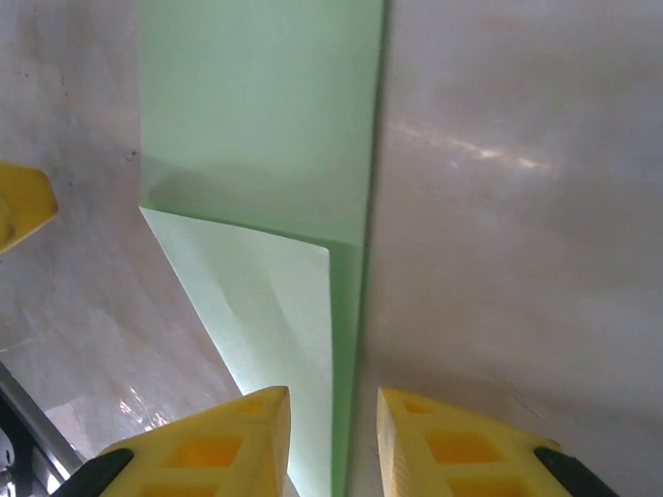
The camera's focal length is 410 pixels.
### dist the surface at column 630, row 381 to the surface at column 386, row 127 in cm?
about 7.2 cm

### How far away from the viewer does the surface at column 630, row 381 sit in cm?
about 7.6 cm

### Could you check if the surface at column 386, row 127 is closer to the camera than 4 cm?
nope

